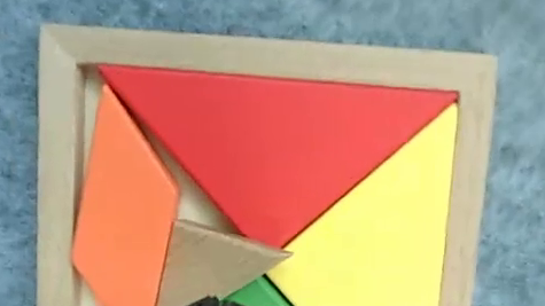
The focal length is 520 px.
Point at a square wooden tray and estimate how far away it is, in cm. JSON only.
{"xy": [59, 227], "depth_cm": 14.5}
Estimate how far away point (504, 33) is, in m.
0.14
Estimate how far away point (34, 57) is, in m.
0.15
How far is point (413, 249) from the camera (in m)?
0.14
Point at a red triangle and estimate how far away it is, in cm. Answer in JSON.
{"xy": [265, 135], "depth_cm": 13.9}
